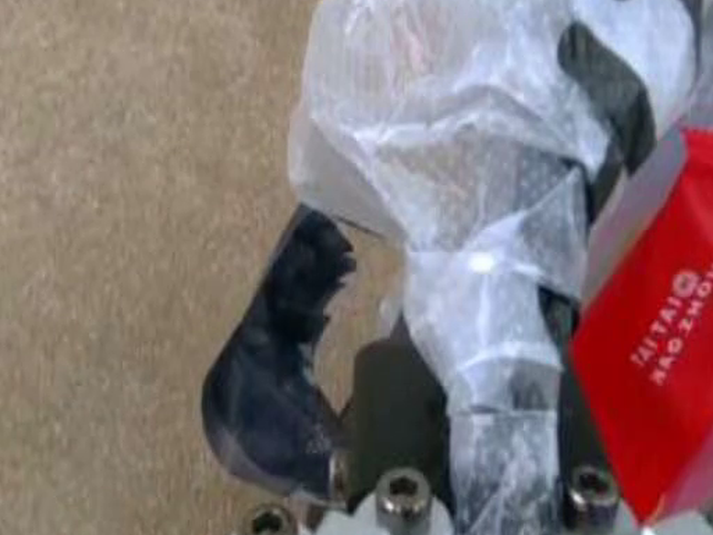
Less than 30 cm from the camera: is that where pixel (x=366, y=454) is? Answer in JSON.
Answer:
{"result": true}
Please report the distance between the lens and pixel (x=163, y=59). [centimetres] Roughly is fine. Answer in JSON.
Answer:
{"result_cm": 47}
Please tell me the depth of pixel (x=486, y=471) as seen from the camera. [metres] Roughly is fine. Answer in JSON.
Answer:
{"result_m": 0.10}
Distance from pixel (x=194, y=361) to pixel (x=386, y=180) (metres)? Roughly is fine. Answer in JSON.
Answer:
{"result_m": 0.31}
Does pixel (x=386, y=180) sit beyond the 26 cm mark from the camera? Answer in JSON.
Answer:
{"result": false}
